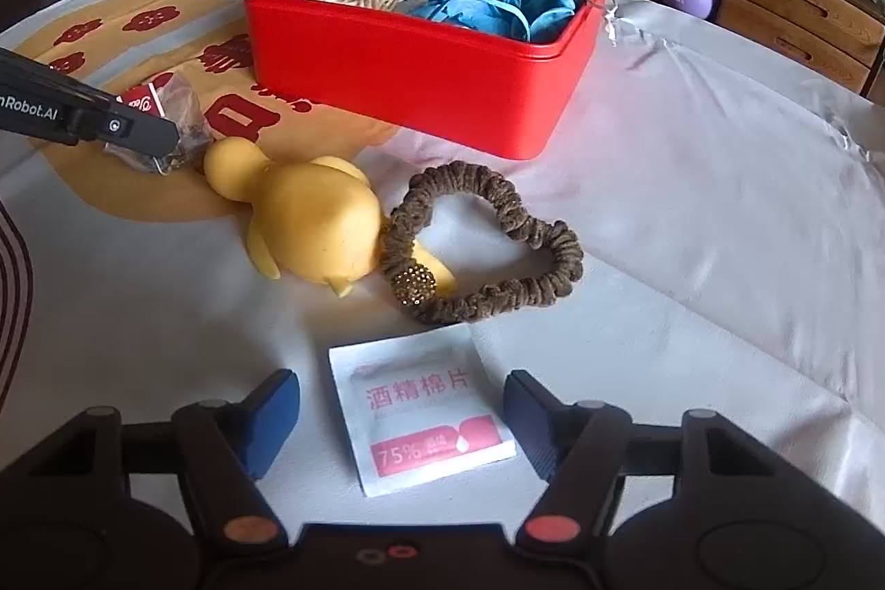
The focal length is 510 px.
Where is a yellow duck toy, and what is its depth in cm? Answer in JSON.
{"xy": [317, 221], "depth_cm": 16.7}
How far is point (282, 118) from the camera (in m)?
0.258
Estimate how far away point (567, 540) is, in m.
0.053
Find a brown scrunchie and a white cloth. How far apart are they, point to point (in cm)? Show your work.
Brown scrunchie: pixel (413, 283), depth ~ 17.3 cm
White cloth: pixel (771, 231), depth ~ 21.5 cm
Difference in the image plane ~ 18.9 cm
Depth difference = 21.5 - 17.3 = 4.2 cm
Total distance = sqrt(difference in the image plane**2 + depth difference**2) = sqrt(18.9**2 + 4.2**2) = 19.4 cm
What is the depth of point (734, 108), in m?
0.291
